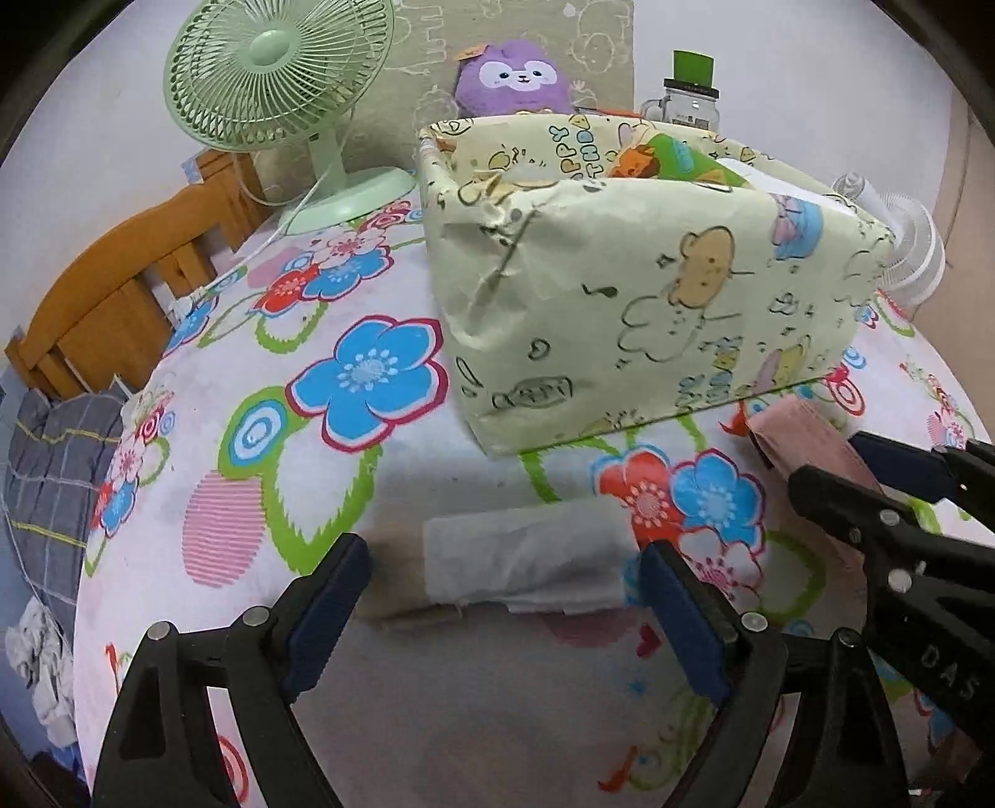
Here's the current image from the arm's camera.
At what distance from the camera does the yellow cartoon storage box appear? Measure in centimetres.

That's 7.6 cm.

